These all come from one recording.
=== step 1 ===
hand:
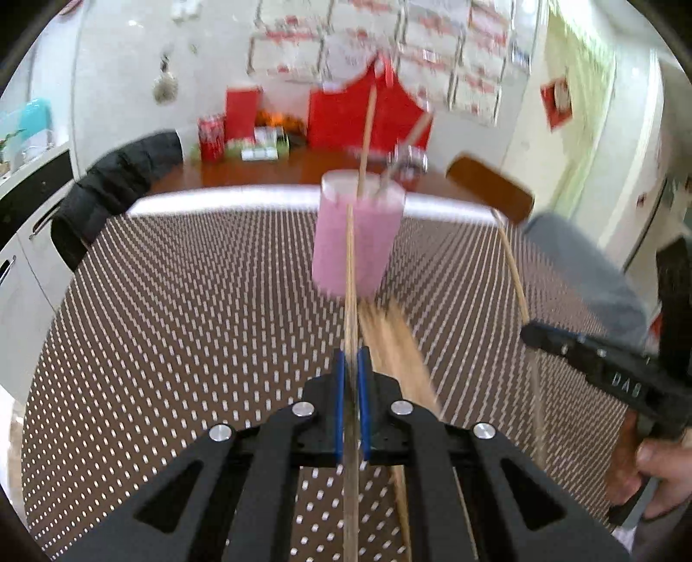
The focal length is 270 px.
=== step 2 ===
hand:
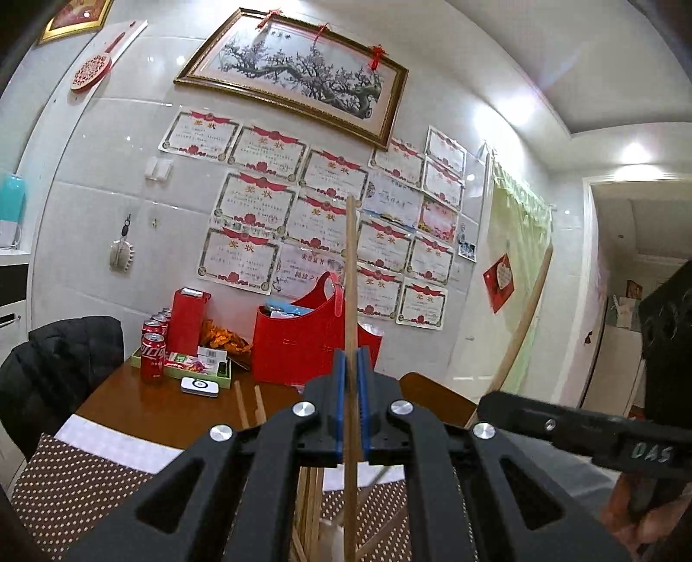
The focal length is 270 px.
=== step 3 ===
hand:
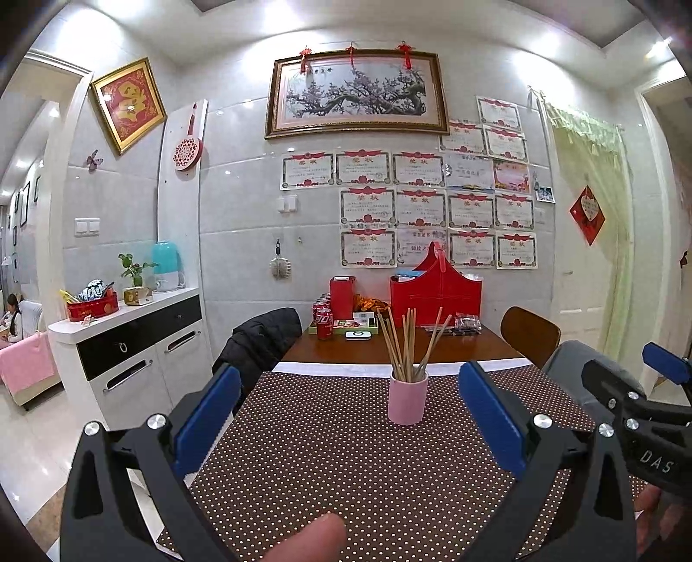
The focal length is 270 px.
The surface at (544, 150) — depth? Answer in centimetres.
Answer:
110 cm
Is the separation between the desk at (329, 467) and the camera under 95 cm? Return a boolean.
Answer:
true
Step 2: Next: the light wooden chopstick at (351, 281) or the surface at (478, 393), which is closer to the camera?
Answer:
the light wooden chopstick at (351, 281)
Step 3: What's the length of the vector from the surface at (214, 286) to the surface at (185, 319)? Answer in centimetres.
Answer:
26 cm
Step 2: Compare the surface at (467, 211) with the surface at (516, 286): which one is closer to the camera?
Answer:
the surface at (467, 211)
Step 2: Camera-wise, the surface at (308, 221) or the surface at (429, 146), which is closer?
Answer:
the surface at (308, 221)
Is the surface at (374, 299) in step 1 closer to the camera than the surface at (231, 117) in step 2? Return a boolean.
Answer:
true
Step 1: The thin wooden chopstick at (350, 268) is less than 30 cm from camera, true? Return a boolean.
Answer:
true
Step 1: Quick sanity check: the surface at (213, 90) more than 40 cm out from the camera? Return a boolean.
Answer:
true
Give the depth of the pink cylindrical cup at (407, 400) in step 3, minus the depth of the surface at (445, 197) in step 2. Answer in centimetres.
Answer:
-71 cm
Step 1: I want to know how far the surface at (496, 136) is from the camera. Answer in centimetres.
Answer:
101 cm
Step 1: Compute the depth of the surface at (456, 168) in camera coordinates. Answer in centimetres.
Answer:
92 cm
